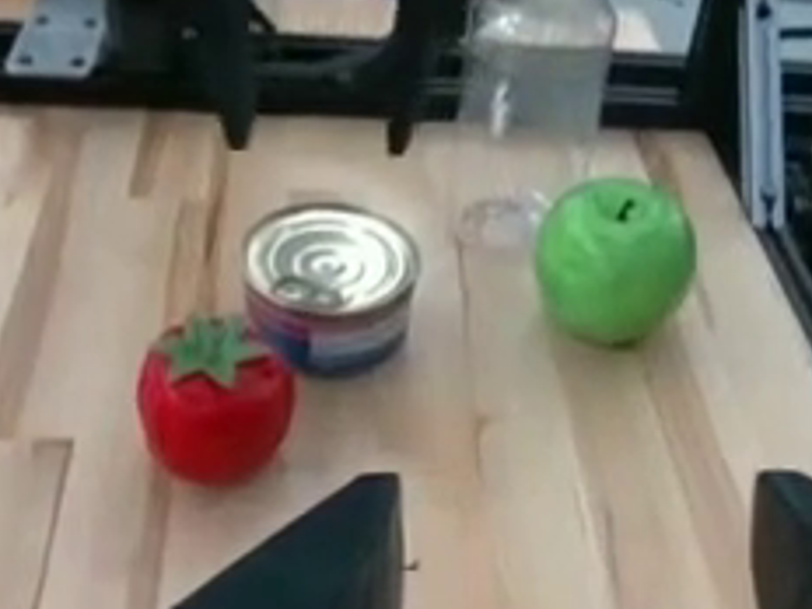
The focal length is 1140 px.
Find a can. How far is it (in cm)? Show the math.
Location: (327, 250)
Edges: (246, 290), (411, 290)
Span in pixels = 411 - 246 = 165 px
True span ≈ 7.5 cm
Distance from the camera = focal length * true span / span in pixels = 1140 * 7.5 / 165 = 51.8 cm
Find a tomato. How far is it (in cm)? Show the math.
Location: (211, 376)
Edges: (215, 320), (215, 484)
Span in pixels = 484 - 320 = 164 px
True span ≈ 6.7 cm
Distance from the camera = focal length * true span / span in pixels = 1140 * 6.7 / 164 = 46.6 cm
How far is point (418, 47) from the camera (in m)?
0.350
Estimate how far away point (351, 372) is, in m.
0.539
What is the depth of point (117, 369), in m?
0.525
